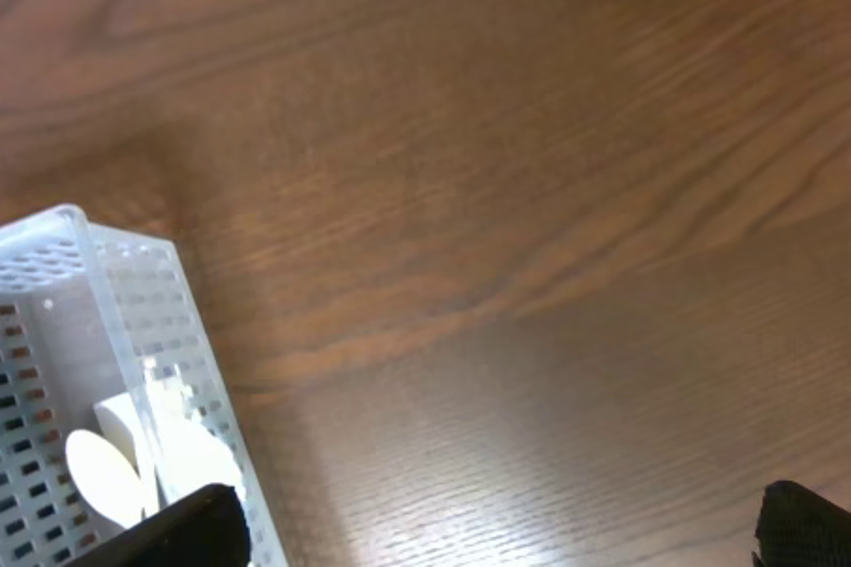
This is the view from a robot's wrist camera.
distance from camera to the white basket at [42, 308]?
about 37.8 cm
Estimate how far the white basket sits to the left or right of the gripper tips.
28.3 cm to the left
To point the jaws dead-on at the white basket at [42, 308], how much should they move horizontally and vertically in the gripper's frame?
28.3 cm to the left, 8.6 cm down
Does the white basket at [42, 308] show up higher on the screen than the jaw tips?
yes
